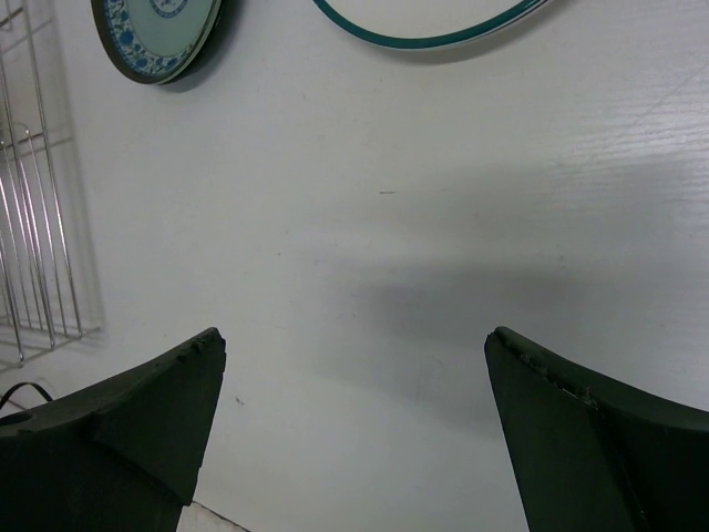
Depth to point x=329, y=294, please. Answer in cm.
Close to 27.2 centimeters.
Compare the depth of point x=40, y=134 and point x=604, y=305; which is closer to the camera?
Point x=604, y=305 is closest.
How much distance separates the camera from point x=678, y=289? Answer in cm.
17.3 centimeters or so.
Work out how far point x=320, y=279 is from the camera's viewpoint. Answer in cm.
About 27.5 centimeters from the camera.
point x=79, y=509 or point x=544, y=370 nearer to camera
Point x=79, y=509 is closest.
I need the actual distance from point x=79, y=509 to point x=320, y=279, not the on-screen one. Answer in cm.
About 20.7 centimeters, straight-line.
